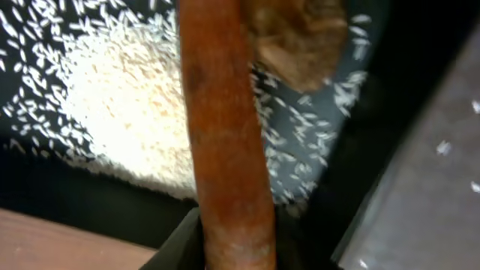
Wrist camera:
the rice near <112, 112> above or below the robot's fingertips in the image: above
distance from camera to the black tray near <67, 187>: 17.4 cm
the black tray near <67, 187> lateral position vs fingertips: 12.5 cm to the left
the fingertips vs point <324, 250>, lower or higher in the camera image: higher
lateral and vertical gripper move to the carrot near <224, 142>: 0.4 cm to the left; 3.8 cm up
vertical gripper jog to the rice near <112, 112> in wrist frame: 1.8 cm up
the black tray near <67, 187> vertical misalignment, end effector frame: 3.8 cm down
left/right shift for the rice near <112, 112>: 8.0 cm to the left
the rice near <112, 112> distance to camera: 15.1 cm
